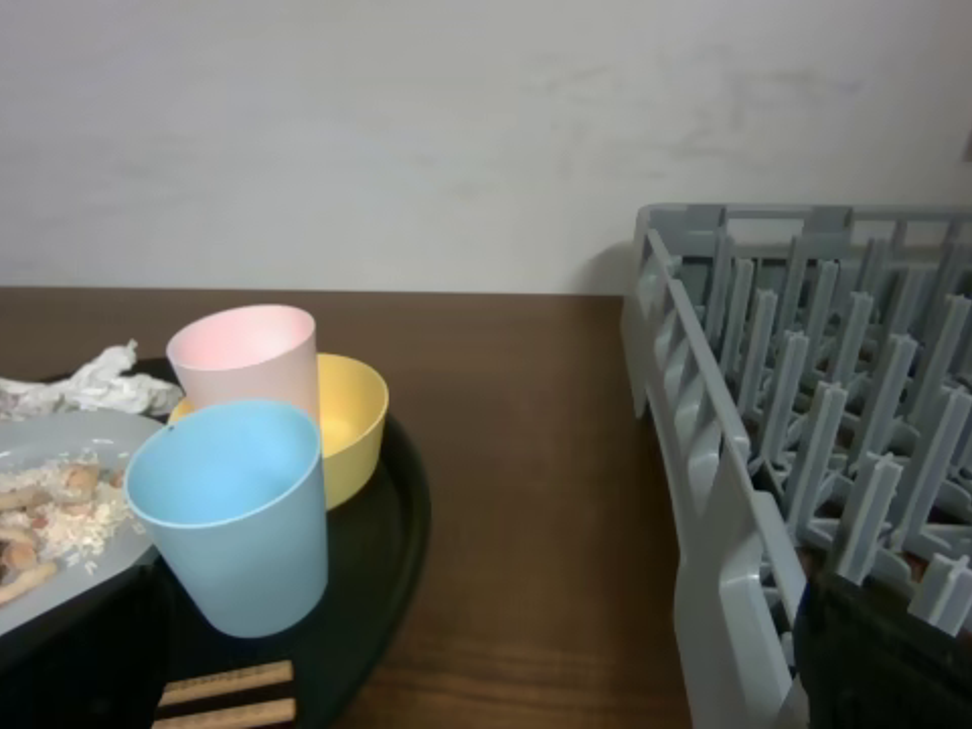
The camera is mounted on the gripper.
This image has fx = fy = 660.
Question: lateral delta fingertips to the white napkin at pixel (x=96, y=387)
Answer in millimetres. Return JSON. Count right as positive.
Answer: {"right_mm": -257}

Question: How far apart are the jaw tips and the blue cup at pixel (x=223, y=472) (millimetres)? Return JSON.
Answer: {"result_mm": 239}

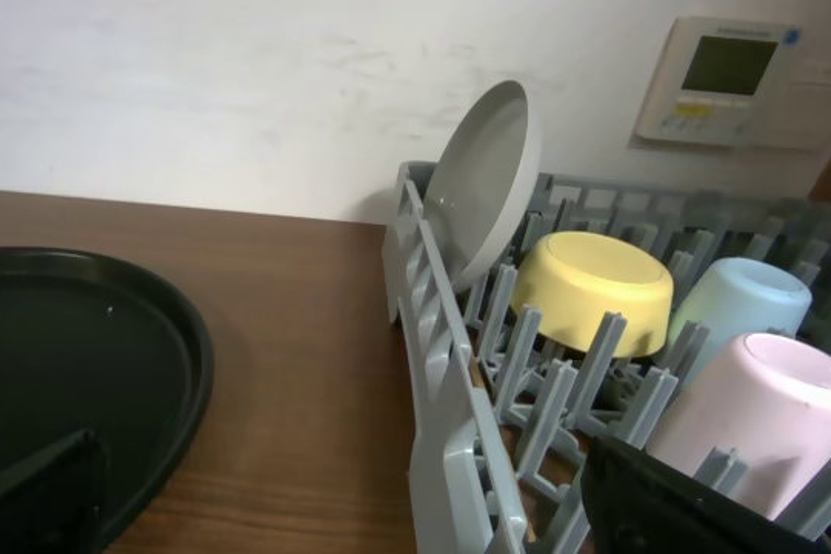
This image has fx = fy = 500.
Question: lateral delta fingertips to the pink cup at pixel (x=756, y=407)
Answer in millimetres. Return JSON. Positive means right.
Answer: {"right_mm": 197}

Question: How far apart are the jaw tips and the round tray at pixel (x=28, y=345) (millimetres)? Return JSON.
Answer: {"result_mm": 361}

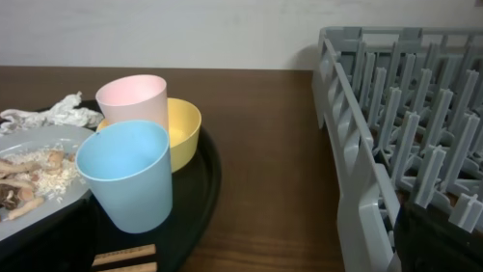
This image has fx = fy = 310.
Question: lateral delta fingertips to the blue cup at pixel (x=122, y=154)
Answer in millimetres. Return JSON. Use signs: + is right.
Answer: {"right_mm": -119}

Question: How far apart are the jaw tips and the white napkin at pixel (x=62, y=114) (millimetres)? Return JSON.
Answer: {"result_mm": 424}

